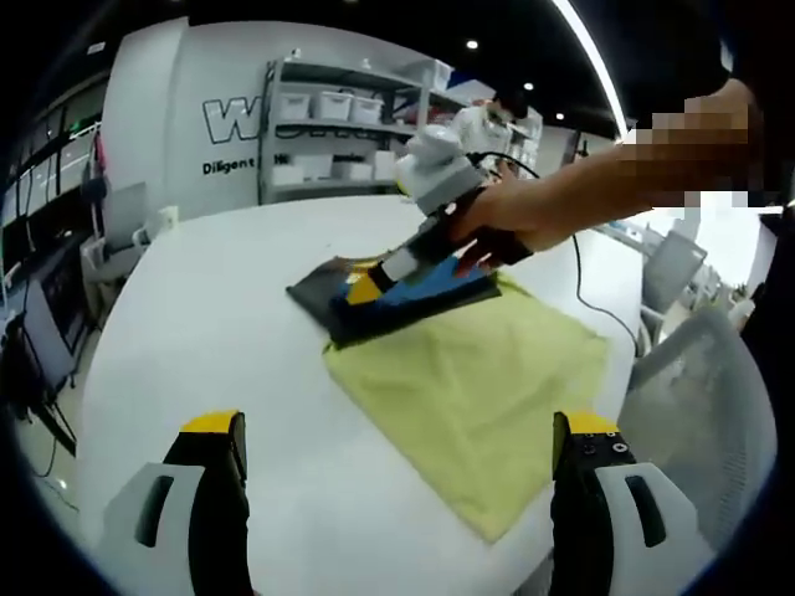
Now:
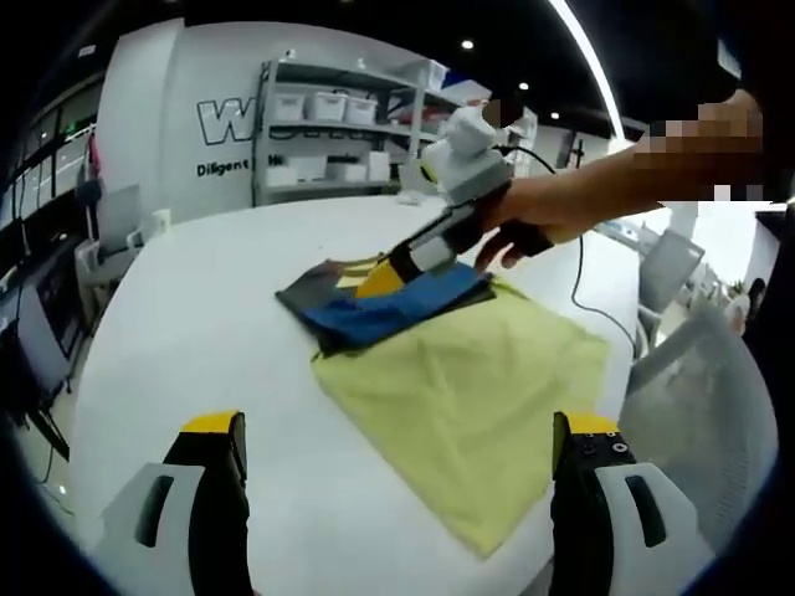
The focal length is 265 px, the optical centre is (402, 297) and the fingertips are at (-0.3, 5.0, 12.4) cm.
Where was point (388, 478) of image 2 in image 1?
[397, 467]
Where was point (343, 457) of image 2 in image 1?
[354, 447]
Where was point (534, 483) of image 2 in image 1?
[536, 477]
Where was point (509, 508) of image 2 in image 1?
[513, 497]
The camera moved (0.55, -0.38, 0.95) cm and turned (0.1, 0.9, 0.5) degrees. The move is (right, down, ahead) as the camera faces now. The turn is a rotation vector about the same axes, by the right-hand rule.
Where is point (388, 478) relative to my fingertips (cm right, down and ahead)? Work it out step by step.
Same point in image 1: (397, 467)
Lens distortion: too large to triangulate
Estimated depth ≈ 16.0 cm
Right of the camera ≈ -1.0 cm
Down from the camera ≈ 13.3 cm
From the fingertips = (right, down, depth) − fingertips = (-1.0, 13.3, 16.0) − (-0.3, 5.0, 12.4) = (-0.7, 8.3, 3.6) cm
Between the fingers? no
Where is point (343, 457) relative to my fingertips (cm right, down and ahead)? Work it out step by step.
Same point in image 1: (354, 447)
Lens distortion: too large to triangulate
Estimated depth ≈ 17.1 cm
Right of the camera ≈ -4.5 cm
Down from the camera ≈ 12.2 cm
From the fingertips = (right, down, depth) − fingertips = (-4.5, 12.2, 17.1) − (-0.3, 5.0, 12.4) = (-4.2, 7.2, 4.7) cm
Between the fingers? no
